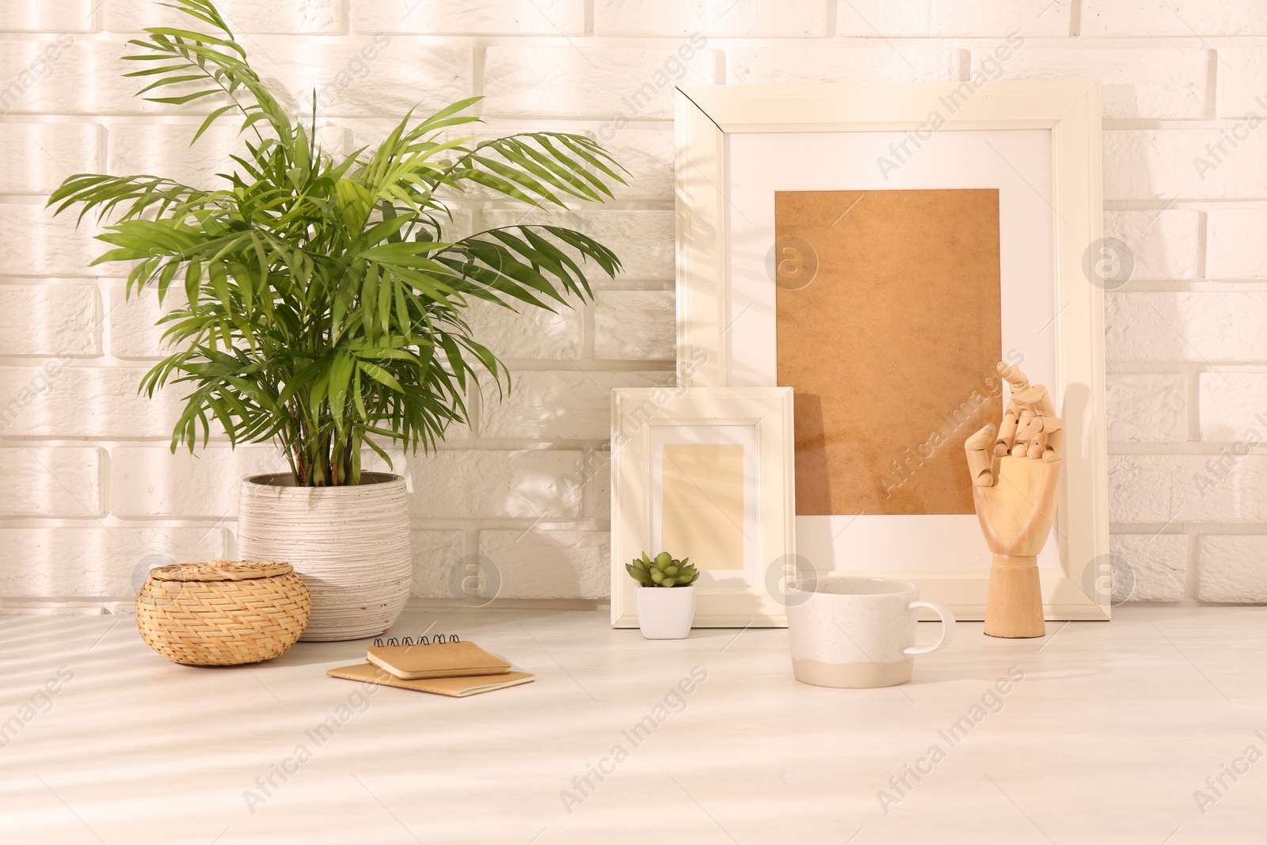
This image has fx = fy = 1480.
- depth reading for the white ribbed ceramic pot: 110 cm
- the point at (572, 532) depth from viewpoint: 126 cm
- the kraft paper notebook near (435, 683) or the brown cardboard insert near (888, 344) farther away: The brown cardboard insert
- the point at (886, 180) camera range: 122 cm
